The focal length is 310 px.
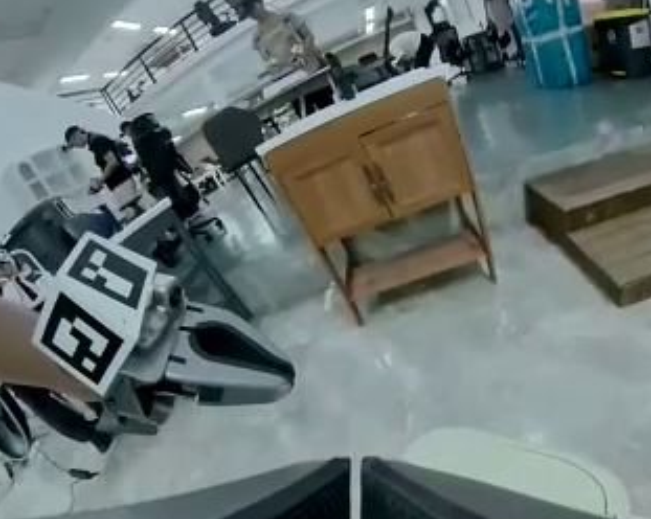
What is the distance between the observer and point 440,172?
93.7 centimetres

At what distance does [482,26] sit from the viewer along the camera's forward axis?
4.477m

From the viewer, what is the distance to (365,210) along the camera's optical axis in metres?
1.036

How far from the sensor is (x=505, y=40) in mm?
4247

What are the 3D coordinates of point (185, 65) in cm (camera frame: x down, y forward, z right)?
(-404.7, 607.9, -292.6)

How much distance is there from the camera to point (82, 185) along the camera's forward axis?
3600mm

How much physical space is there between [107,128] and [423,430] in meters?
5.849

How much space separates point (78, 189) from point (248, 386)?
4570 mm

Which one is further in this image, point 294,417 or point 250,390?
point 294,417

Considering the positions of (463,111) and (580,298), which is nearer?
(580,298)

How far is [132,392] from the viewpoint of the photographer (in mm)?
205

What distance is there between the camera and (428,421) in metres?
0.776

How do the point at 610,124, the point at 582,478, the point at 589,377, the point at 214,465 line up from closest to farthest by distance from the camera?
1. the point at 582,478
2. the point at 589,377
3. the point at 214,465
4. the point at 610,124

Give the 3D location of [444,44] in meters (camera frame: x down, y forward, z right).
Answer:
(-3.879, 5.000, 1.987)

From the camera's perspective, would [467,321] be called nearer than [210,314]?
No

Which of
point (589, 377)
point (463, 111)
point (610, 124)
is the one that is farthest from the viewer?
point (463, 111)

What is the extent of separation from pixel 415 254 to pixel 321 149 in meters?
0.603

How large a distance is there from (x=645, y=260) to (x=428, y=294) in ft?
2.612

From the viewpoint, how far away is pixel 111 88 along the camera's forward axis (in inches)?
258.00

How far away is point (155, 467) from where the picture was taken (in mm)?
1136

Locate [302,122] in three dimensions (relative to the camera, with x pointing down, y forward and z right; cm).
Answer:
(-52.3, 119.8, -9.2)

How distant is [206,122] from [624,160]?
251.7 cm

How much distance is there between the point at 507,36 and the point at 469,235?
16.716 ft
